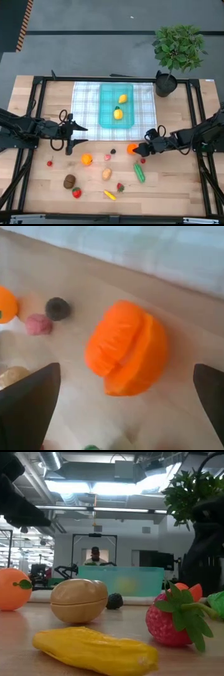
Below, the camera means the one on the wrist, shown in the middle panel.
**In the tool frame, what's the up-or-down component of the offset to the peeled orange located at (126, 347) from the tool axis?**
up 0.012 metres

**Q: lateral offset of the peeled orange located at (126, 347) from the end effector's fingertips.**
left 0.003 metres

